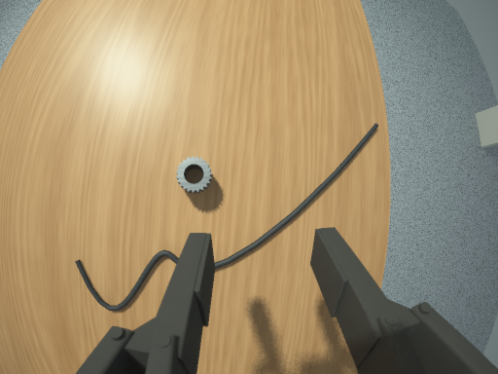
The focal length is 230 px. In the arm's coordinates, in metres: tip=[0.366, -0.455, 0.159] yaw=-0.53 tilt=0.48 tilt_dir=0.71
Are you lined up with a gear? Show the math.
Gear: at (194, 165)
Where the gripper would land: (239, 233)
Offset right in the picture ≈ -0.039 m
Offset up in the picture ≈ 0.058 m
Picture right, in the arm's axes = (cos(yaw), sin(yaw)) = (cos(-0.53), sin(-0.53)) = (0.863, -0.506)
Picture up, in the arm's axes = (-sin(yaw), cos(yaw)) = (0.506, 0.863)
Move = offset right × picture right + offset up × picture up = -0.039 × (0.863, -0.506) + 0.058 × (0.506, 0.863) = (-0.004, 0.070) m
Goal = tip + move = (0.366, -0.455) + (-0.004, 0.070) = (0.362, -0.385) m
Distance to move = √((-0.004)² + 0.070²) = 0.070 m
Lined up (within 0.02 m)? 0.070 ≥ 0.02, so no
